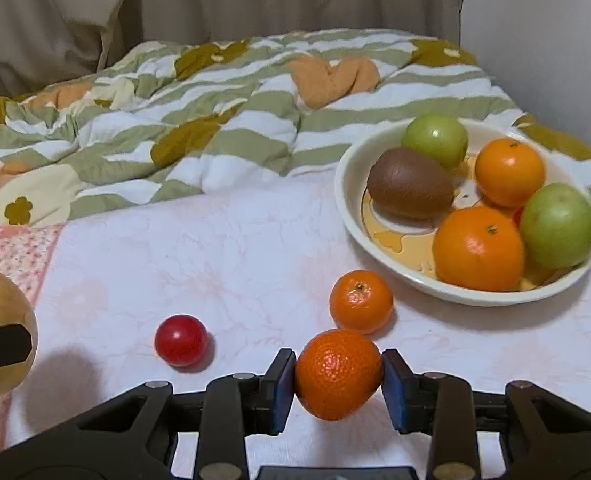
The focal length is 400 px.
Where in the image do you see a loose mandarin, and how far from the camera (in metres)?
(361,302), 0.217 metres

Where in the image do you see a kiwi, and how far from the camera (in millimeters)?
[410, 183], 267 millimeters

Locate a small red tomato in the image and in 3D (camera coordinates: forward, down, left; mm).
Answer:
(181, 341), at (217, 57, 66)

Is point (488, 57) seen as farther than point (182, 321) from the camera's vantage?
Yes

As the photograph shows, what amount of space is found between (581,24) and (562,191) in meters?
0.759

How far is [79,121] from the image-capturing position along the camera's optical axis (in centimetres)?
83.9

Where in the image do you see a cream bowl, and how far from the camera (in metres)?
(462, 294), 0.202 metres

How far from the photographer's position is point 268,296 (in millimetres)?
258

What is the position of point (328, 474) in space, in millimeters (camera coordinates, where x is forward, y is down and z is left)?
(56, 38, -5)

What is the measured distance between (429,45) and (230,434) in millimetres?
1150

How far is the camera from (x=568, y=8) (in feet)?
2.068

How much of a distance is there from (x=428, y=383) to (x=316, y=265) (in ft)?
0.582

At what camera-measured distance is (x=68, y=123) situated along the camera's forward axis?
0.835 meters

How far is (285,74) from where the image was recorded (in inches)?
31.24

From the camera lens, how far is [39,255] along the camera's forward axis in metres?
0.316

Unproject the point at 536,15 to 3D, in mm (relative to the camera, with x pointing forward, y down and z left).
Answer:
(752, -583, -582)

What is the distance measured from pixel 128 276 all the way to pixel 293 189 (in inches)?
5.90

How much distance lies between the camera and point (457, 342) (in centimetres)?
21.9

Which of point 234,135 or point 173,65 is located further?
point 173,65

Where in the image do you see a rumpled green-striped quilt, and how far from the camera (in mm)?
(169, 122), 830 mm

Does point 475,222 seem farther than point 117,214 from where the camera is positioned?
No

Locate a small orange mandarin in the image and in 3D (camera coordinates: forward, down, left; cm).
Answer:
(338, 373), at (11.8, 4.1, -1.3)

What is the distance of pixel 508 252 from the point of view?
0.679 ft
